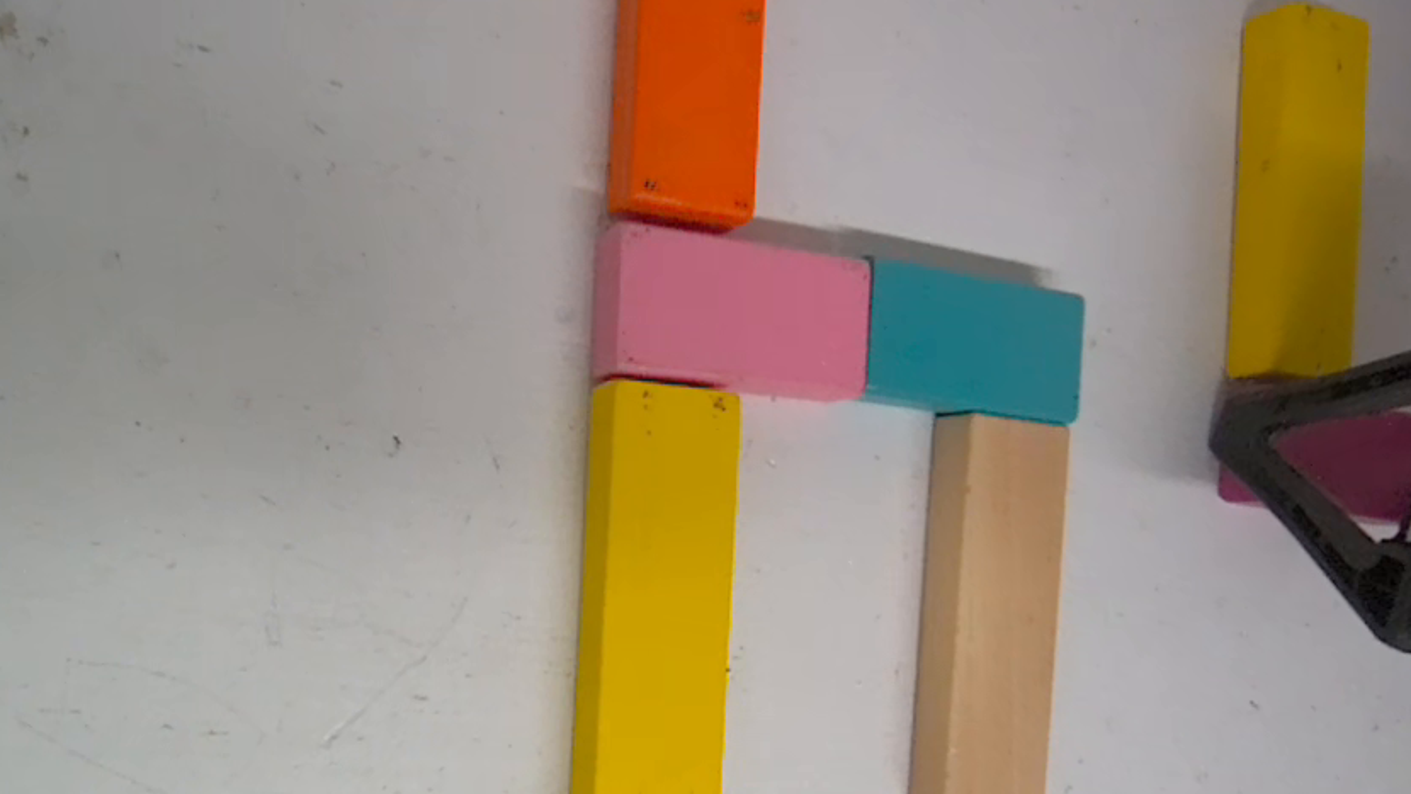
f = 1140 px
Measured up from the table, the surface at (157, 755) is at 0mm.
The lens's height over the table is 229mm.
